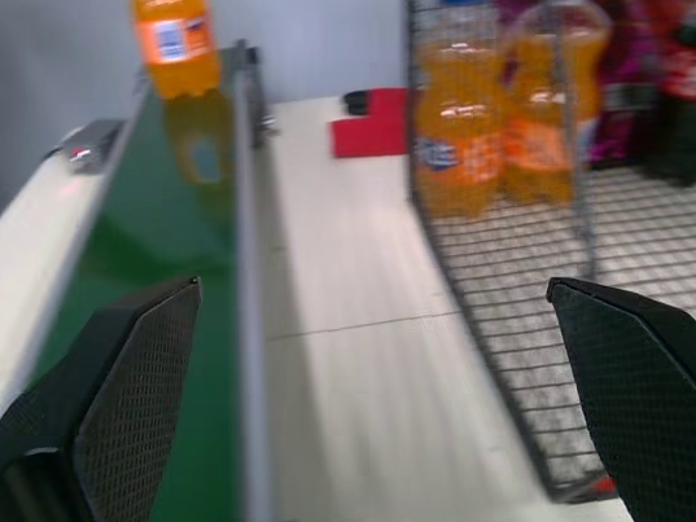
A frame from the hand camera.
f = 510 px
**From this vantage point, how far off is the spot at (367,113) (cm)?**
roughly 54.2 cm

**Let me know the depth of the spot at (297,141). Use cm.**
roughly 52.0 cm

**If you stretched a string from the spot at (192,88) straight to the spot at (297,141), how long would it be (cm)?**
roughly 11.6 cm

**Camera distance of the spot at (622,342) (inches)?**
roughly 3.1 in

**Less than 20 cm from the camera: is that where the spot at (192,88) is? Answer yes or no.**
no

